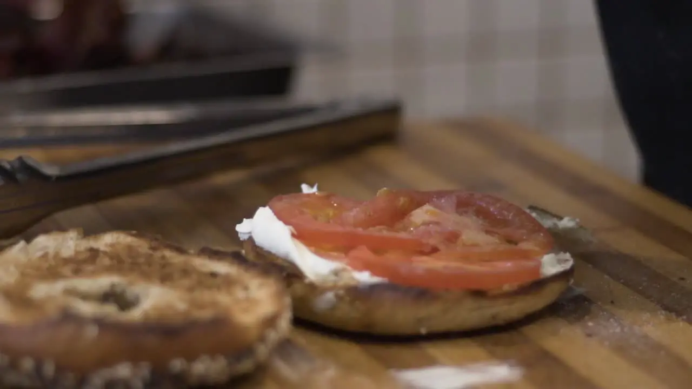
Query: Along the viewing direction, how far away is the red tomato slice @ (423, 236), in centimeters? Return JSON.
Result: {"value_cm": 52.1}
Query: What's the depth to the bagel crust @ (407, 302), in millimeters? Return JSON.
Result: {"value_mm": 499}
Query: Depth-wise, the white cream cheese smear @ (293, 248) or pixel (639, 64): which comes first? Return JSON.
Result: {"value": "white cream cheese smear @ (293, 248)"}
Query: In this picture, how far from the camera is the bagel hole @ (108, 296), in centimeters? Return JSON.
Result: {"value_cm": 48.3}
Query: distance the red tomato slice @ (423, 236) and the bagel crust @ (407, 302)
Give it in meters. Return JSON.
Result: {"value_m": 0.030}
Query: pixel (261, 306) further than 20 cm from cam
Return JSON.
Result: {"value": true}
